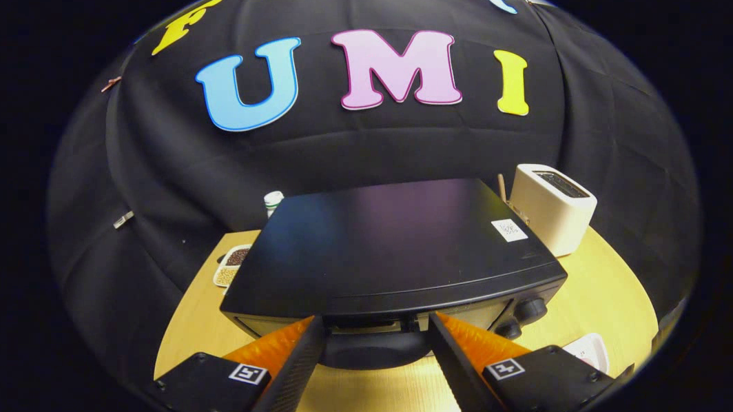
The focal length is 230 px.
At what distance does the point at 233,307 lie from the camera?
0.151m

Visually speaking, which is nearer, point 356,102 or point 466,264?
point 466,264

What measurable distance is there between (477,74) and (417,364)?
0.844m

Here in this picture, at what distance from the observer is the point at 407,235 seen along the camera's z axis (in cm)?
21.5

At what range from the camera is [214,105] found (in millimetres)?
477

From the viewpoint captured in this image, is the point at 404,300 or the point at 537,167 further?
the point at 537,167

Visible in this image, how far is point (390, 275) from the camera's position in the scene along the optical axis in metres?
0.171

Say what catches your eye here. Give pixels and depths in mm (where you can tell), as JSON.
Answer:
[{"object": "wooden table", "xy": [370, 403]}, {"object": "white-capped bottle", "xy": [272, 202]}, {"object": "white dish", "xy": [587, 351]}, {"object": "white slot toaster", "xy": [554, 206], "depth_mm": 335}, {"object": "black toaster oven", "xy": [384, 244], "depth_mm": 208}]

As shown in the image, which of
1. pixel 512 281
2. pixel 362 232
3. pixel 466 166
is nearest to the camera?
pixel 512 281

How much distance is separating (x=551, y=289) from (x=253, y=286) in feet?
0.902

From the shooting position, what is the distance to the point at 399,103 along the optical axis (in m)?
0.571

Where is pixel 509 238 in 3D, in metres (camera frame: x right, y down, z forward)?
(0.140, 0.034, 0.187)

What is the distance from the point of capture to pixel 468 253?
7.11 inches

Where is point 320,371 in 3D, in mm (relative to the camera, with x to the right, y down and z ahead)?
(-71, 271, 236)

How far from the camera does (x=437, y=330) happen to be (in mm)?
109

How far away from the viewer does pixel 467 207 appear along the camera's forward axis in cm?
24.9

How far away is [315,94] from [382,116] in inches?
7.63

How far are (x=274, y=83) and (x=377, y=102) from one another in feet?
0.960
